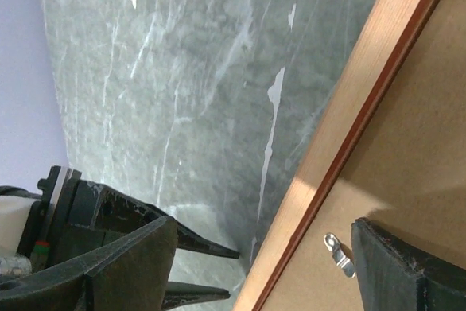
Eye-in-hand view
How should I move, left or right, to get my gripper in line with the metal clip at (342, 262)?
right
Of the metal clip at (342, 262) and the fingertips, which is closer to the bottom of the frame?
the metal clip at (342, 262)
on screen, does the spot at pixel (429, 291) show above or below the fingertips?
below
